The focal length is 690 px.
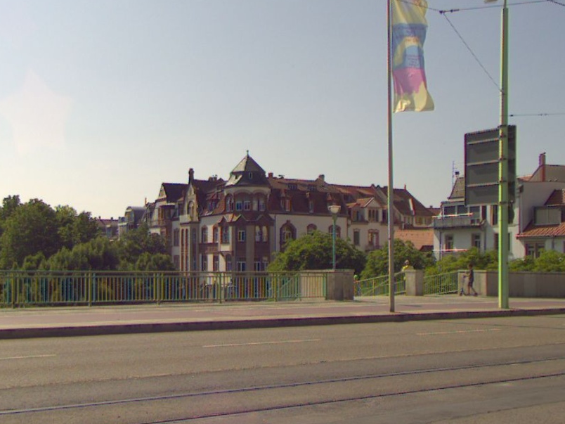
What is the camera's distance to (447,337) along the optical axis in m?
14.4

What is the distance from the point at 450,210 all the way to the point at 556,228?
10831 mm

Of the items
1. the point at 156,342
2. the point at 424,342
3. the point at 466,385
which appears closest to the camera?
the point at 466,385

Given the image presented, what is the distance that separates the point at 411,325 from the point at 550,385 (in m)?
8.81

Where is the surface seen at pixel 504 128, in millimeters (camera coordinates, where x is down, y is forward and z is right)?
(-2748, 26148, 7505)

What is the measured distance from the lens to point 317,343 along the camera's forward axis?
1266 cm

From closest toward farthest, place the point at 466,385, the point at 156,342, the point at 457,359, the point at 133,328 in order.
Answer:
1. the point at 466,385
2. the point at 457,359
3. the point at 156,342
4. the point at 133,328

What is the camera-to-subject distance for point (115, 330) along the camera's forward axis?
14699 millimetres

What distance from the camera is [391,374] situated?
8.93m

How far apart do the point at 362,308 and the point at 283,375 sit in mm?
12374

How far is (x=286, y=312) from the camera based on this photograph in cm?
1861

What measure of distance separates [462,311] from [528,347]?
1137 centimetres

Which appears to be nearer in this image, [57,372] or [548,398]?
[548,398]

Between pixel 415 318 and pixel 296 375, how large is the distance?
1175 cm

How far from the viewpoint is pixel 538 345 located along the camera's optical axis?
40.8 feet

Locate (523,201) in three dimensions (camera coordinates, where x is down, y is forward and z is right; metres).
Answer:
(-0.79, 69.03, 21.61)

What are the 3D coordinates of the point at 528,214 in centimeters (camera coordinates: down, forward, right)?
(32, 6852, 2192)

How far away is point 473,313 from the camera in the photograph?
72.6 feet

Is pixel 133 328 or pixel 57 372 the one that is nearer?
pixel 57 372

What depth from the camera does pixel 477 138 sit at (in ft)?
88.3

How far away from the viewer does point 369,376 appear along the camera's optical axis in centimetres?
874

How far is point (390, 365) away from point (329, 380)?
1645 millimetres

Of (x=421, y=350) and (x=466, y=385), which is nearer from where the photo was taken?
(x=466, y=385)
